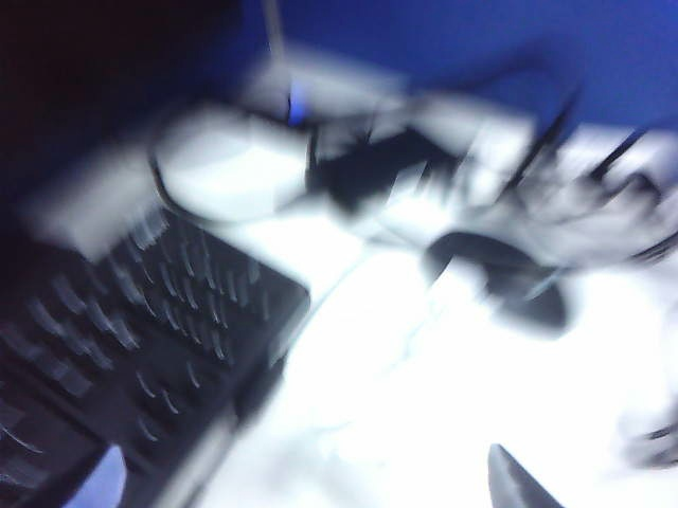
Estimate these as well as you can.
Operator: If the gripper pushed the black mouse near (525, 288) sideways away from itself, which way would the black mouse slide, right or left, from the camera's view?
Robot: Right
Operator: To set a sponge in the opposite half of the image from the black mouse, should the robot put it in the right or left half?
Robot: Left
